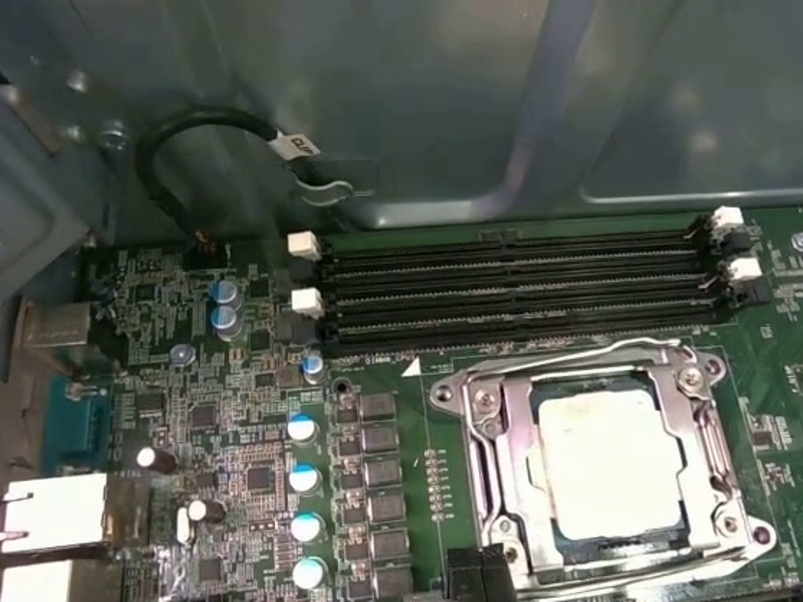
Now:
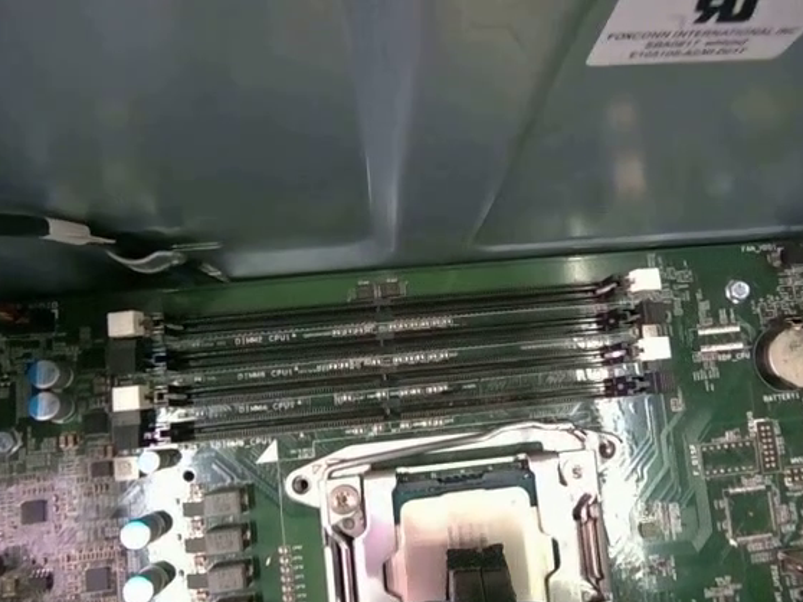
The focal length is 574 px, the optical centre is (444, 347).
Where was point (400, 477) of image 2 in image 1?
[535, 384]
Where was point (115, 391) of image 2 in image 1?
[295, 294]
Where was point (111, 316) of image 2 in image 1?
[290, 236]
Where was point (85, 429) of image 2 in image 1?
[251, 346]
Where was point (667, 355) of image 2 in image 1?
[757, 272]
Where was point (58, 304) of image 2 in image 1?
[229, 244]
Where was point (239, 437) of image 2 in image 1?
[387, 353]
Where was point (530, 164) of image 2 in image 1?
[657, 71]
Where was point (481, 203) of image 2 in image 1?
[606, 127]
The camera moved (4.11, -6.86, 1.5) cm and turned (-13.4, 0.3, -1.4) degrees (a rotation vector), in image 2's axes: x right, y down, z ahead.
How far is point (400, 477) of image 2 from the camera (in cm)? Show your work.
In image 1: (535, 384)
Lens distortion: small
Without the rotation = (535, 384) rotated by (13.4, -0.3, 1.4) degrees = (534, 251)
Shift in y = 251 - 477 = -226 px
Pixels from centre = 251 - 347 = -96 px
Depth = (focal length · move down - pixels from centre · move ahead) / shift = (574 · (-6.86) - (-96) · 1.5) / (-226) = (-3937.64 - (-144)) / (-226) = -3793.64 / (-226) = 16.8 cm
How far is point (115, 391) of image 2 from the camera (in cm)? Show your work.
In image 1: (295, 294)
Lens distortion: small
Without the rotation = (295, 294) rotated by (13.4, -0.3, 1.4) degrees = (287, 149)
Shift in y = 149 - 391 = -242 px
Pixels from centre = 149 - 347 = -198 px
Depth = (focal length · move down - pixels from centre · move ahead) / shift = (574 · (-6.86) - (-198) · 1.5) / (-242) = (-3937.64 - (-297)) / (-242) = -3640.64 / (-242) = 15.0 cm
